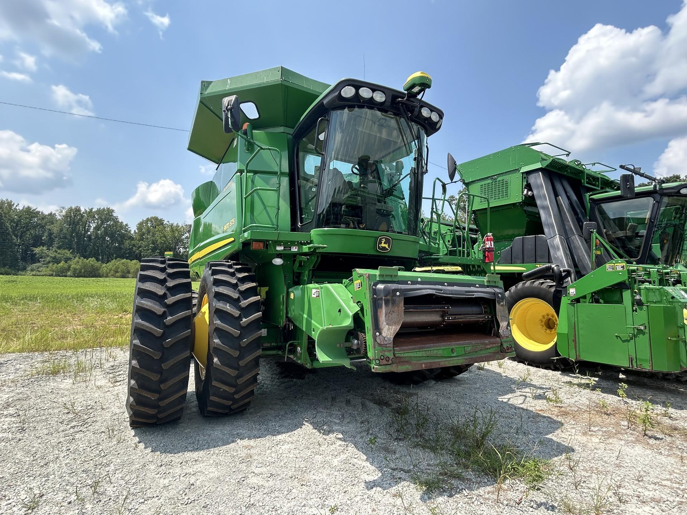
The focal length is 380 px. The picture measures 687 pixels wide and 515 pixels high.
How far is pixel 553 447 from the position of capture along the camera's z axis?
121 inches

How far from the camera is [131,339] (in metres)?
3.29

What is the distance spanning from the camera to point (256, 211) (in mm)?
4113

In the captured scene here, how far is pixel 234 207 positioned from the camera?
432 centimetres

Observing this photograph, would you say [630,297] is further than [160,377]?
Yes

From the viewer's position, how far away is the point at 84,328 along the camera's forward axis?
8555 mm

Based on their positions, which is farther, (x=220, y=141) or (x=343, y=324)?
(x=220, y=141)

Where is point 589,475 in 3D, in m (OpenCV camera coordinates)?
(1.69, 1.50, 2.63)

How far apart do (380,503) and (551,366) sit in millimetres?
4719

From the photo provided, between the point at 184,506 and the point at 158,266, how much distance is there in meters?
2.27

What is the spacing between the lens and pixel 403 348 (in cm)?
278

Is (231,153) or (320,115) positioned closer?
(320,115)

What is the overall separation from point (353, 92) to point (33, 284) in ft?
120

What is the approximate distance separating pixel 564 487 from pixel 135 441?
10.3ft

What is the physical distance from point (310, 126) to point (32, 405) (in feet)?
13.1

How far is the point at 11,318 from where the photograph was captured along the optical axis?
9953mm

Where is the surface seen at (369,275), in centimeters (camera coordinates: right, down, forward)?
(19, 13, 281)

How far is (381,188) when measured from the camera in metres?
4.06

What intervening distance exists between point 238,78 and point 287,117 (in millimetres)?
735

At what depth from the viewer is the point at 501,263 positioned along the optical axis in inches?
289

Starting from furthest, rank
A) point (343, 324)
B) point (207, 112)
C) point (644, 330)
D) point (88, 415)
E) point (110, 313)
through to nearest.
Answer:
point (110, 313) > point (207, 112) > point (644, 330) > point (88, 415) > point (343, 324)

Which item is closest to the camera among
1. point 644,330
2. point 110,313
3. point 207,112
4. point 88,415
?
point 88,415

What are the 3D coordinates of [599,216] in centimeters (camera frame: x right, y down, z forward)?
(452, -73, 677)
